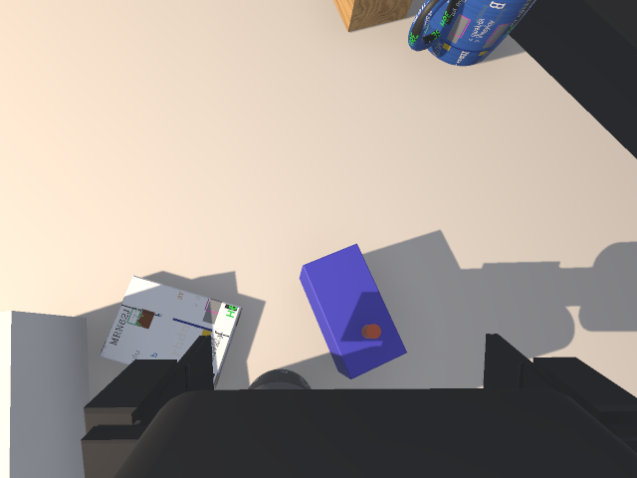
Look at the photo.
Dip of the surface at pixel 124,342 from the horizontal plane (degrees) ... 0
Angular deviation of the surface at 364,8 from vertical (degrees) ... 0
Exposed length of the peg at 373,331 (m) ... 0.013
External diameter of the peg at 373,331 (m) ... 0.007
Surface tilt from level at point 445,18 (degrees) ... 87
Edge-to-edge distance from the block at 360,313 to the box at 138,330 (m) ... 0.041
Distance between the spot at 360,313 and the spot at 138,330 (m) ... 0.130
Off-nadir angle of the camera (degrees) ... 16
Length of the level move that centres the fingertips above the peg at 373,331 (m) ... 0.023
